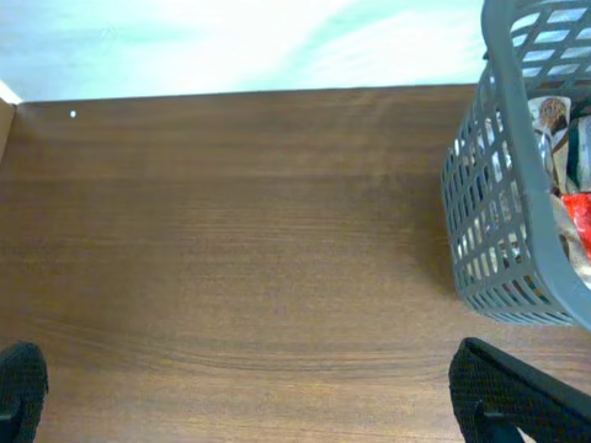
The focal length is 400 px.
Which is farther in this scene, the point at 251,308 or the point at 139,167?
the point at 139,167

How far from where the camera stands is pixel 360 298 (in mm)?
527

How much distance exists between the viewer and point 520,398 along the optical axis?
76mm

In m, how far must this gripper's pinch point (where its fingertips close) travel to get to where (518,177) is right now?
0.246

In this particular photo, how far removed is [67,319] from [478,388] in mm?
573

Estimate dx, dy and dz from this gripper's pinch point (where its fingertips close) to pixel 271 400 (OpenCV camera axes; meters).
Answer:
(-0.021, 0.187, 0.395)

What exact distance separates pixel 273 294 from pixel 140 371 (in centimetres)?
20.0

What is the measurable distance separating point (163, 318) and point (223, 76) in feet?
1.197

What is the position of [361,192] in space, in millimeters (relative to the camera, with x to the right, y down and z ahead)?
(91, -41, 575)

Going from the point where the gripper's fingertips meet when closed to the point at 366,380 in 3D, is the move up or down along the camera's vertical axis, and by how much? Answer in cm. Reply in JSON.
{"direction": "down", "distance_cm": 16.1}

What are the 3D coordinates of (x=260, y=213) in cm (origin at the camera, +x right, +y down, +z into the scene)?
(-5.1, -1.1, 56.9)

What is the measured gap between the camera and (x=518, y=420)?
0.077 meters

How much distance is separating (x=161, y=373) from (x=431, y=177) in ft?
1.481

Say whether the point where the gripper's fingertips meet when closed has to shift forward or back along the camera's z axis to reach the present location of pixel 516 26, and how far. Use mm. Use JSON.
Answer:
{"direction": "forward", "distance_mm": 280}

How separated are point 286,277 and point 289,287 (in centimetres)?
1.4

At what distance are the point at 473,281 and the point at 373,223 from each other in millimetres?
155

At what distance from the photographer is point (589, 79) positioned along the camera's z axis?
0.445m

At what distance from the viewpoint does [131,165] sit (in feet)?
1.970

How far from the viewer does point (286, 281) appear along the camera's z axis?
53.7 cm

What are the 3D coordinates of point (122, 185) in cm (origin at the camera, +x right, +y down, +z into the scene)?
(-26.5, -5.6, 59.1)

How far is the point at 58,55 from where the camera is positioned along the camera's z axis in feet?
1.798

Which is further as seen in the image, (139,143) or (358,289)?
(139,143)

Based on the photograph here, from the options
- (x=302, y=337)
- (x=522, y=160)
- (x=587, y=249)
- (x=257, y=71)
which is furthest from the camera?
(x=257, y=71)

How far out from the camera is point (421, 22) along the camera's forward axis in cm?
50.8

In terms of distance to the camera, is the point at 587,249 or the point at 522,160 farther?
the point at 587,249

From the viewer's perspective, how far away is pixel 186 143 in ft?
2.002

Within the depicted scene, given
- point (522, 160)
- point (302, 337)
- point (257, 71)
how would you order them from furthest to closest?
point (257, 71), point (302, 337), point (522, 160)
